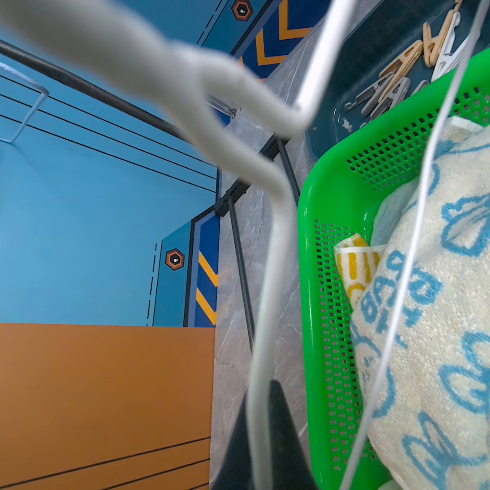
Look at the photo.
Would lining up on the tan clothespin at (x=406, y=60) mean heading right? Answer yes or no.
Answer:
yes
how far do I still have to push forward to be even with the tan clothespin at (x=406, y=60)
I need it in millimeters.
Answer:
That'd be 363 millimeters.
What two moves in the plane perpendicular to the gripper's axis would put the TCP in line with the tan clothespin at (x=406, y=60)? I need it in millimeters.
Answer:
Go 186 millimeters right and 123 millimeters up.
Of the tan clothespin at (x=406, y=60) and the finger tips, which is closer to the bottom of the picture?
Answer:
The finger tips are closer to the bottom edge than the tan clothespin at (x=406, y=60).
